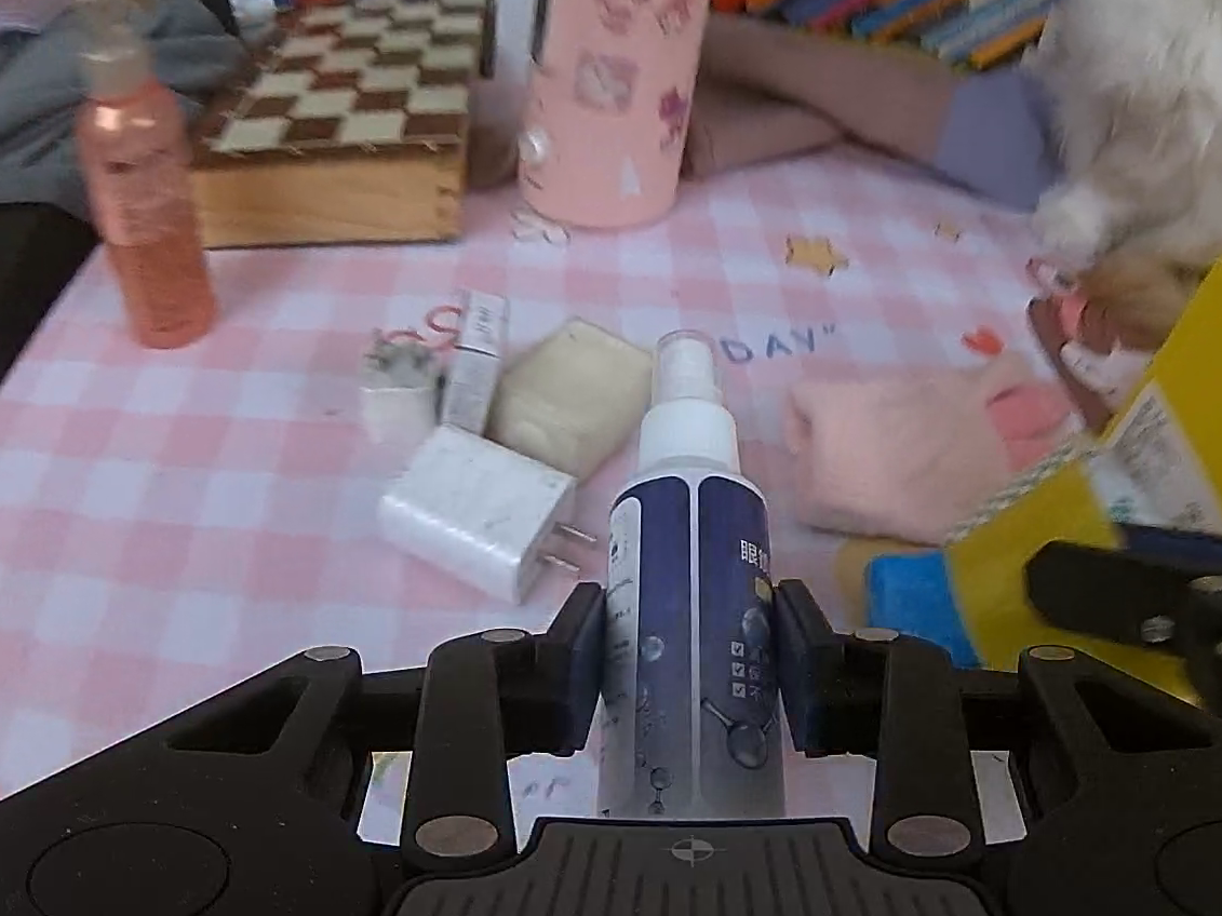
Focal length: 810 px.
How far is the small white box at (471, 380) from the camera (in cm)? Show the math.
Real size ≈ 4.6 cm
Edge pixels: (459, 428), (493, 295)
Size in the image = √((493 - 459)² + (428 - 295)²) = 137 px
Depth = focal length · real size / size in the image = 810 · 4.6 / 137 = 27.2 cm
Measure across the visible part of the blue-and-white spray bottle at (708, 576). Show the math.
Real size ≈ 2.9 cm
Edge pixels: (606, 576), (769, 576)
Size in the image = 769 - 606 = 163 px
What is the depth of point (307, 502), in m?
0.257
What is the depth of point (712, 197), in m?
0.445
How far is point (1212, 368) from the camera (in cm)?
27.7
